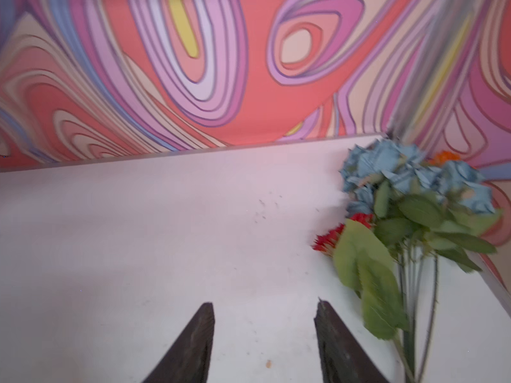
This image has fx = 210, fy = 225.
The stem seen at (x=435, y=291) sits 319mm from the gripper's fingertips.
The lateral shift required before the jaws line up with the leaf seen at (x=418, y=209) is 195mm to the right.
The approach depth from the fingertips to the leaf seen at (x=418, y=209) is about 164mm.
